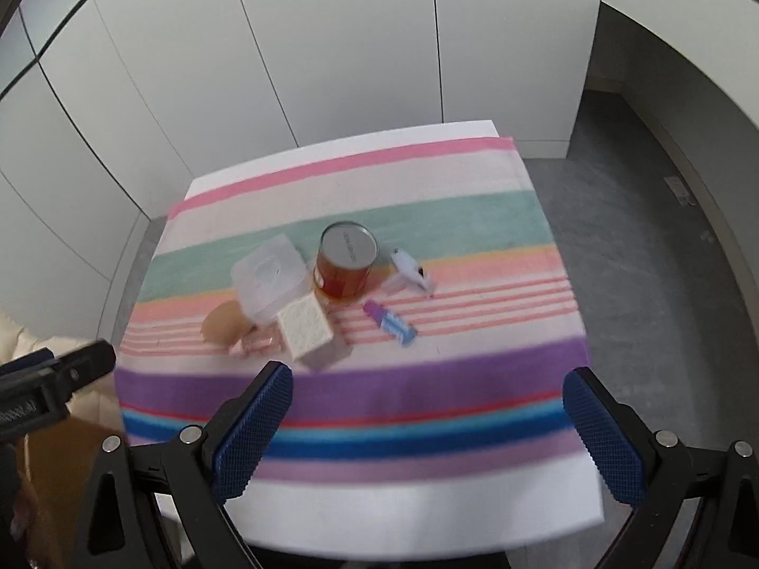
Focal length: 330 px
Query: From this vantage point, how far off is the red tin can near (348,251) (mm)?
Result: 284 millimetres.
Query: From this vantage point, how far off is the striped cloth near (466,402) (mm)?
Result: 275 millimetres.
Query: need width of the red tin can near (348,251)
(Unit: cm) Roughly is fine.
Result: 5 centimetres.
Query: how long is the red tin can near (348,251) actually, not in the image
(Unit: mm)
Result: 74 millimetres.
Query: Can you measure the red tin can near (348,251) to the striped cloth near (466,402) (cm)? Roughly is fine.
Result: 17 centimetres.
